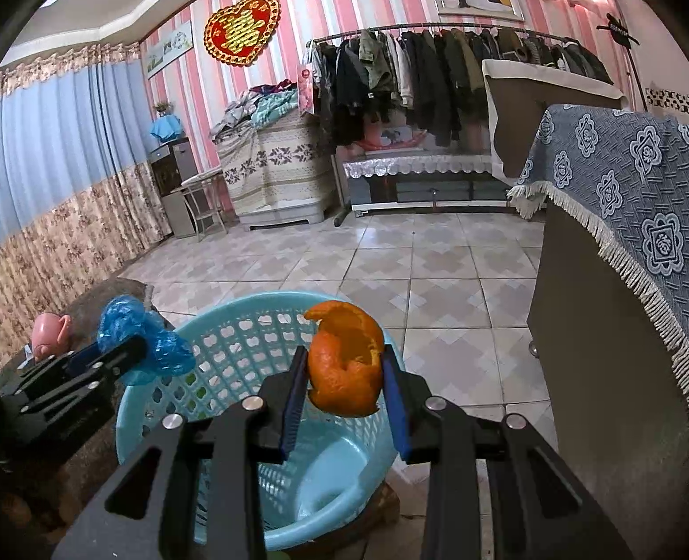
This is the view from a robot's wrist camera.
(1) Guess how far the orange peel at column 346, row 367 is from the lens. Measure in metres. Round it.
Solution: 0.10 m
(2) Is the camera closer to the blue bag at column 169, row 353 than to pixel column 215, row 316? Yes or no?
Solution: yes
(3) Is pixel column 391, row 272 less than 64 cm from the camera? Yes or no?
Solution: no
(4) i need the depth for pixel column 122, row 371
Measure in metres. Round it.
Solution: 0.12 m
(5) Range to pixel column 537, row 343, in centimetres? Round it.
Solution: 61 cm
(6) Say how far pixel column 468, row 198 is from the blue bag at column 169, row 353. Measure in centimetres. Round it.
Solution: 186 cm
